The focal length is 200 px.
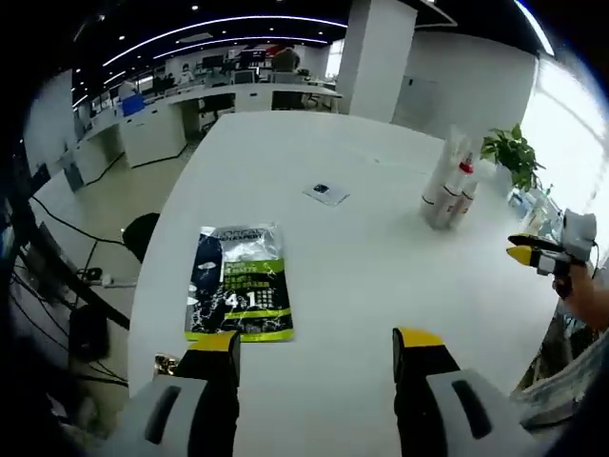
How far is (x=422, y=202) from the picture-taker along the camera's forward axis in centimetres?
33.8

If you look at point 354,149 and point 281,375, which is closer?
point 281,375

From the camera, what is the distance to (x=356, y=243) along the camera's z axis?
0.280m

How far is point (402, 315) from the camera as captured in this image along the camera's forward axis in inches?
8.29

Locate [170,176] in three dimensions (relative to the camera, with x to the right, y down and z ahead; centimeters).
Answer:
(-148.2, -67.2, 162.5)

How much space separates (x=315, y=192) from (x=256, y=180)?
0.116 meters

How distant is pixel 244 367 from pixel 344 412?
105mm

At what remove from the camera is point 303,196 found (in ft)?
1.108

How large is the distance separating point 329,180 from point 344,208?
0.287 ft

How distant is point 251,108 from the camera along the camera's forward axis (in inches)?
67.34

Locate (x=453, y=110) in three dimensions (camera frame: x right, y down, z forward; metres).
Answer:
(1.906, -1.775, 1.797)

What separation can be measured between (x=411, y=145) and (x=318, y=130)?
406mm

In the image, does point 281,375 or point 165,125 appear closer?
point 281,375

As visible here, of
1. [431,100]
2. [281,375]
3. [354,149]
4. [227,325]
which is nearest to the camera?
[281,375]

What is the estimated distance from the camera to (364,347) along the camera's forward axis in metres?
0.183

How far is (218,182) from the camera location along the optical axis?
0.345 meters

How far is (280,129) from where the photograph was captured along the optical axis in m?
0.587
